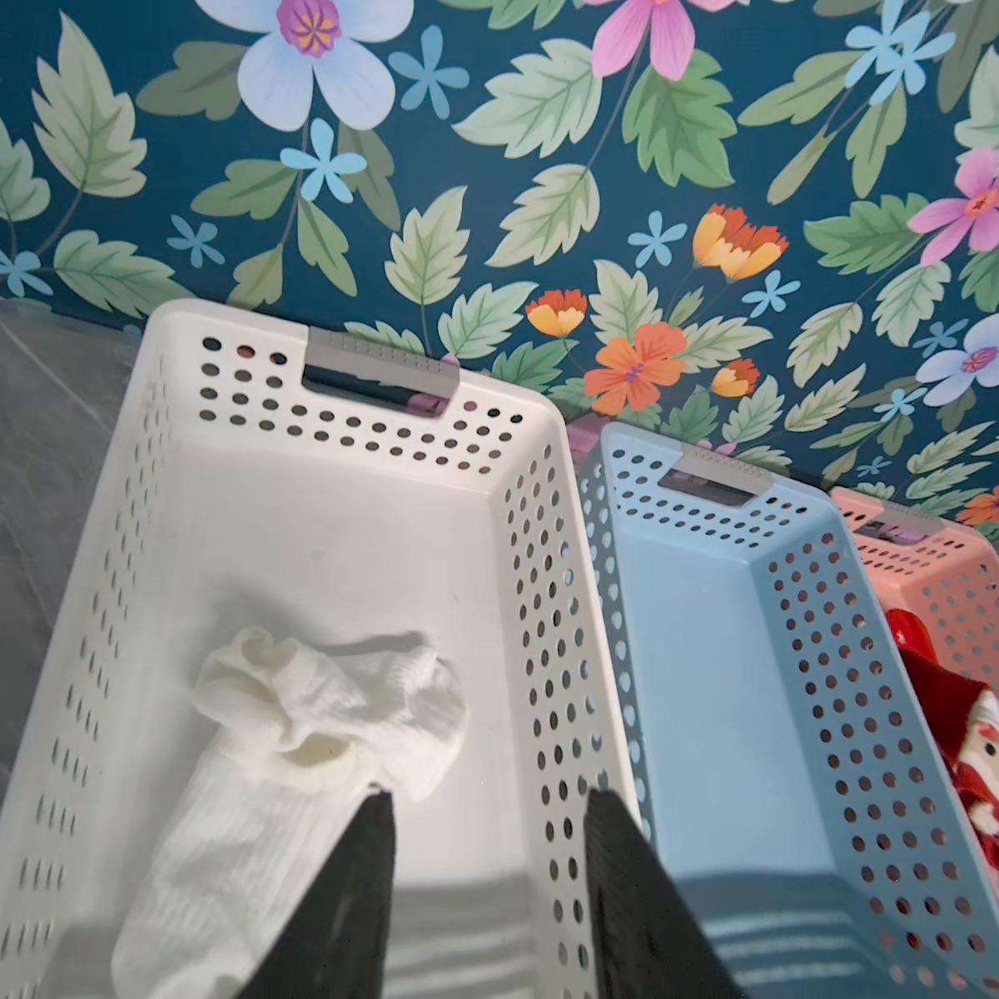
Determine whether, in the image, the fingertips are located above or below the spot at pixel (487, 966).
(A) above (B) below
A
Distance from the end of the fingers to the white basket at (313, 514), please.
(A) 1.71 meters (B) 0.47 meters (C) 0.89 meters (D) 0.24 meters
D
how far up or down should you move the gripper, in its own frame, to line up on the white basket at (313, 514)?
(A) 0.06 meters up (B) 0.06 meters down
B
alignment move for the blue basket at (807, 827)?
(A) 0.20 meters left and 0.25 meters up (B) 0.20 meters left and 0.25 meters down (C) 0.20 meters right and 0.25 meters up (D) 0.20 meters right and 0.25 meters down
D
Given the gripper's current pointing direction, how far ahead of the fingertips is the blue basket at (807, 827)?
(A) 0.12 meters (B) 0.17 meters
B
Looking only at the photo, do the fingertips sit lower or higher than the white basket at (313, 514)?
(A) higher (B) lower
B
